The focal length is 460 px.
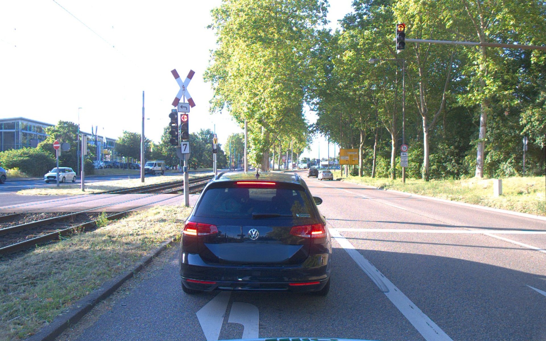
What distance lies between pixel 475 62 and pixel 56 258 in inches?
1173

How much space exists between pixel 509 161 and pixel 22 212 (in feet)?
120

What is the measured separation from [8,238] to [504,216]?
48.7 ft

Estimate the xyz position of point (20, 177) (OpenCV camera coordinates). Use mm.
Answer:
(-30571, 1074, 54655)

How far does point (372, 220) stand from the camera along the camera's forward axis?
13.8 m

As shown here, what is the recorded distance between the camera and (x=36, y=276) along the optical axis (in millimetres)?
5832

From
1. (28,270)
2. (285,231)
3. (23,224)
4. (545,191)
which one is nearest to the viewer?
(285,231)

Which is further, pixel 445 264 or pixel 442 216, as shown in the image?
pixel 442 216

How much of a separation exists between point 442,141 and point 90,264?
163 ft

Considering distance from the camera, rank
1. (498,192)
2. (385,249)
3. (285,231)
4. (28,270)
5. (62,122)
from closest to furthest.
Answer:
(285,231)
(28,270)
(385,249)
(498,192)
(62,122)

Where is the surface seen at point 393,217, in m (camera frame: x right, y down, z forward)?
(3.73, 1.53, 14.78)

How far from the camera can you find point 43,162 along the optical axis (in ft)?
205

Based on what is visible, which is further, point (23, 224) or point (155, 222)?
point (23, 224)

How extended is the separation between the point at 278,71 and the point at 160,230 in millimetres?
27477

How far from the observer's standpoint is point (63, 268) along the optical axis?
6.34 meters

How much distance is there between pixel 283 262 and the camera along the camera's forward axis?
15.5 ft

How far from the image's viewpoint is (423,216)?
15.4 m

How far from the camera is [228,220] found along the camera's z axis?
474 centimetres

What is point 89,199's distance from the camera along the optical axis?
21894mm

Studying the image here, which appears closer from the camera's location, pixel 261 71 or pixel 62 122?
pixel 261 71

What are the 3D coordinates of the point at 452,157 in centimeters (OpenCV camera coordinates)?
(1921, -106, 5038)

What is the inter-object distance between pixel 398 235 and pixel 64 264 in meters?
7.39

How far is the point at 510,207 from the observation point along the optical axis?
17910mm
